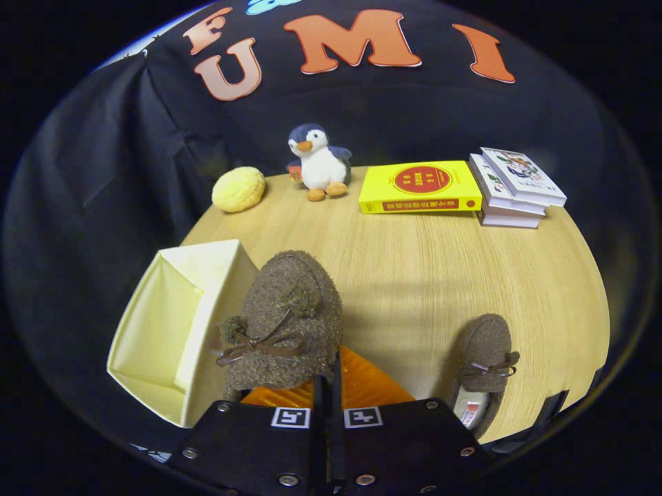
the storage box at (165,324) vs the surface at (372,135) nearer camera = The storage box at (165,324)
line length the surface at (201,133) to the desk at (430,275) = 1.091 meters
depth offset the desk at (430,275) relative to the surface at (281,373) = 0.259 meters
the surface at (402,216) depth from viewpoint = 0.460 meters
